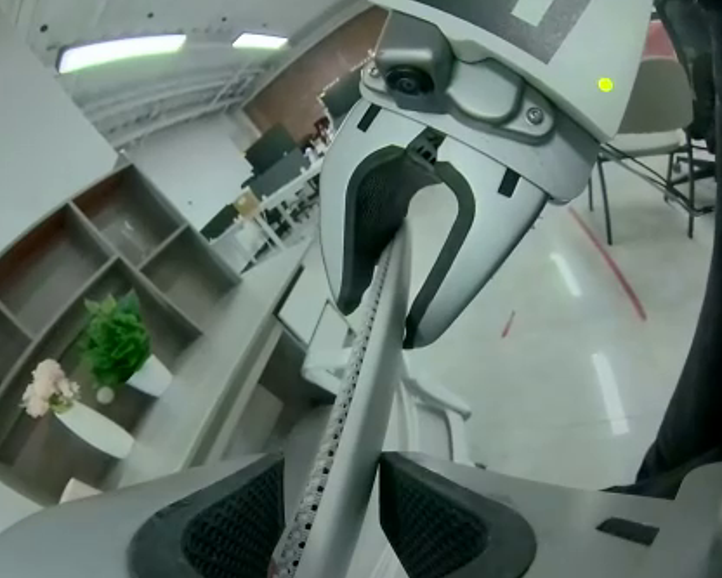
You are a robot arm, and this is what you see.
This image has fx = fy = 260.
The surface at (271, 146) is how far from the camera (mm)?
2631 millimeters
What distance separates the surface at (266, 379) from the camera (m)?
0.892 meters
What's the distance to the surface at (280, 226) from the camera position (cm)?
411.9 centimeters
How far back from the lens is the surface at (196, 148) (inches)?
152.7 inches
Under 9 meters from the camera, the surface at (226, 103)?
yes
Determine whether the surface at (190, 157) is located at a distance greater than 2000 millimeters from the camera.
yes
